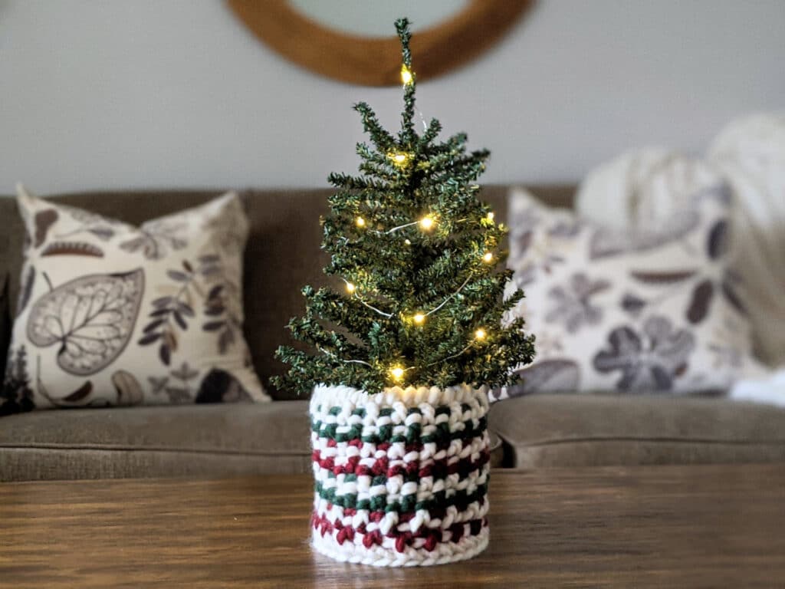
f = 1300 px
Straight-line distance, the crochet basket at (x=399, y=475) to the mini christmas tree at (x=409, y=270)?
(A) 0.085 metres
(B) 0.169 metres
(B) 0.169 metres

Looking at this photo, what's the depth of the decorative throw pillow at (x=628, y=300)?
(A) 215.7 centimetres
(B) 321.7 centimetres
(A) 215.7 centimetres

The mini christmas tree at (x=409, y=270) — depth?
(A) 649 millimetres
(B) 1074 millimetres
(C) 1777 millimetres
(B) 1074 millimetres

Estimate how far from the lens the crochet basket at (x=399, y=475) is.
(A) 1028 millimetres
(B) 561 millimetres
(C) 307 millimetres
(A) 1028 millimetres

